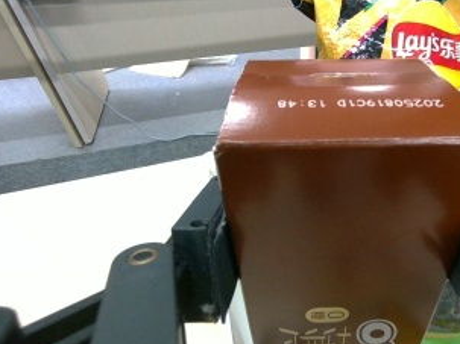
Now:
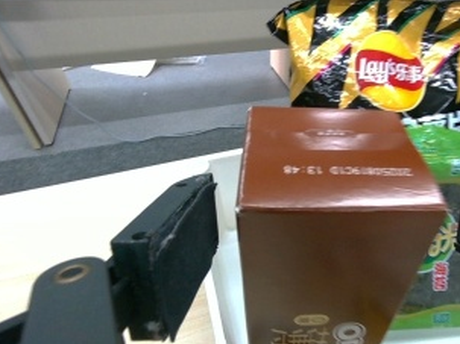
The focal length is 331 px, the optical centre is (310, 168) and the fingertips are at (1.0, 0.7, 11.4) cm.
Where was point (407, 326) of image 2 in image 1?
out of view
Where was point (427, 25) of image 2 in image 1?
out of view
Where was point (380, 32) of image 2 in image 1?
[421, 2]
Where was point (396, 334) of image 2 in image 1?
out of view
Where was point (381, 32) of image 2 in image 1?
[423, 2]
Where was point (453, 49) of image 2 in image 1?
out of view
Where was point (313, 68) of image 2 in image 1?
[342, 46]
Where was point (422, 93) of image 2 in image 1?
out of view
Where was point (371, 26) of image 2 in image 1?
out of view
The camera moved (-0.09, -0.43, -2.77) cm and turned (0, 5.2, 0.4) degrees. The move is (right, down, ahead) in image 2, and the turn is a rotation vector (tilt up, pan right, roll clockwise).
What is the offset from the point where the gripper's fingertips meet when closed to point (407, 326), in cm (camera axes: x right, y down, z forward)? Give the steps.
Match in image 1: out of view, so can't triangulate
Depth by eye ~ 23.0 cm
Right of the camera = (x - centre x) * depth / focal length = (407 - 310) * 23.0 / 331 = 6.7 cm
Down from the camera = (y - centre y) * depth / focal length = (326 - 168) * 23.0 / 331 = 11.0 cm
Offset = (right, down, depth) - fingertips = (6.7, 11.0, 23.0) - (1.0, 0.7, 11.4) = (5.7, 10.3, 11.6) cm
Between the fingers? no
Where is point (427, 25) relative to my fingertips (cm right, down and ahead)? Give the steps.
Match in image 1: out of view, so can't triangulate
Depth by eye ~ 23.8 cm
Right of the camera ~ 8.5 cm
Down from the camera ~ -10.5 cm
Offset = (right, down, depth) - fingertips = (8.5, -10.5, 23.8) - (1.0, 0.7, 11.4) = (7.5, -11.2, 12.4) cm
Between the fingers? no
